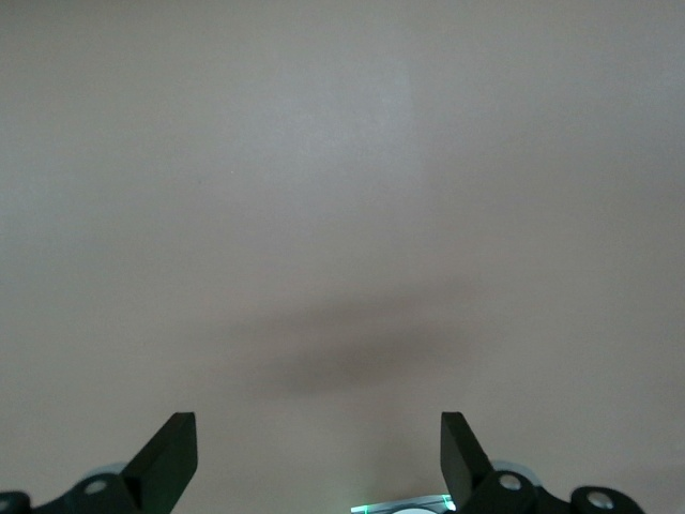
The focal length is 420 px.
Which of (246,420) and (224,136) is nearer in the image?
(224,136)

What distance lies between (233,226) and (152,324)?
196mm

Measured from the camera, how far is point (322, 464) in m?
0.661

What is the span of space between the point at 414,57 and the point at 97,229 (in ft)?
1.685

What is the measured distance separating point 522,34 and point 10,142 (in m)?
0.730

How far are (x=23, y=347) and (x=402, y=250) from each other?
592 millimetres

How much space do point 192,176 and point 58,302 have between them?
280 millimetres

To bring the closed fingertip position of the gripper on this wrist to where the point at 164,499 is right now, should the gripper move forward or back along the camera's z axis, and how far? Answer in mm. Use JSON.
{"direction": "back", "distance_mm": 39}

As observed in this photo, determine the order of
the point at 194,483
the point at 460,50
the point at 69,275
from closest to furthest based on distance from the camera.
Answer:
1. the point at 460,50
2. the point at 69,275
3. the point at 194,483

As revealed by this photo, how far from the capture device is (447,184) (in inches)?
23.50

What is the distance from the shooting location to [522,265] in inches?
24.28

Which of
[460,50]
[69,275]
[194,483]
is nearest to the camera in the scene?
[460,50]

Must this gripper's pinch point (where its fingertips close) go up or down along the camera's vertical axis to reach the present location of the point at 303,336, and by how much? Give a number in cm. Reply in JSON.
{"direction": "down", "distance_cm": 5.1}

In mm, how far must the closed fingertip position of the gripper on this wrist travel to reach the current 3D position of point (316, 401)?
506

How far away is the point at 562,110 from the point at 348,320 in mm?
430

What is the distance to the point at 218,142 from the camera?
1.912 ft

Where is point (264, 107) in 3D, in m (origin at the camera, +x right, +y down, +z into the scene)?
(-0.113, -0.215, 0.576)

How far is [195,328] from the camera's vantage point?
62.4 centimetres

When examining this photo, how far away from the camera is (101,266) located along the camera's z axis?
23.89 inches

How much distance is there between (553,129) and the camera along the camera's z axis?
1.925 feet

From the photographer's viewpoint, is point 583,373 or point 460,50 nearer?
point 460,50

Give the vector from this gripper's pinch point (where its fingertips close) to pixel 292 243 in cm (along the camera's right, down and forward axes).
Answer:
(-6.7, -8.9, 44.2)

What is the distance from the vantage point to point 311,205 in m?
0.598

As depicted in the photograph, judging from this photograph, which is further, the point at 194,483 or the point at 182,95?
the point at 194,483

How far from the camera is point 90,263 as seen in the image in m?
0.606

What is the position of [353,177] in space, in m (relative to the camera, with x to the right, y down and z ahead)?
(0.011, -0.120, 0.593)

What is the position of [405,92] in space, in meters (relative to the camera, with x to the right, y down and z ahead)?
(0.083, -0.235, 0.576)
